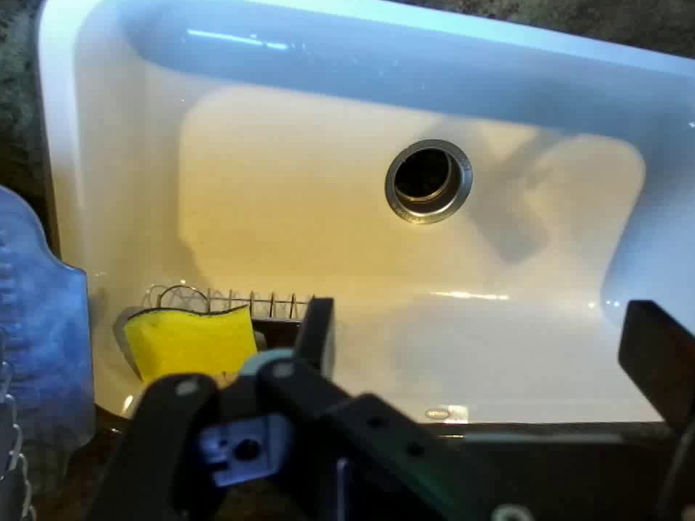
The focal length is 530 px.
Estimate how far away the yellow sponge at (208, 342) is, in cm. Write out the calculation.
Real size ≈ 13.2 cm
Edge pixels: (123, 346), (256, 341)
Apparent size = sqrt((256 - 123)^2 + (346 - 341)^2) = 133 px
Depth = focal length * real size / apparent size = 530 * 13.2 / 133 = 52.6 cm
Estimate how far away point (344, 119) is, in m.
0.599
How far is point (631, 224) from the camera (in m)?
0.745
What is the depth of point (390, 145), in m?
0.626
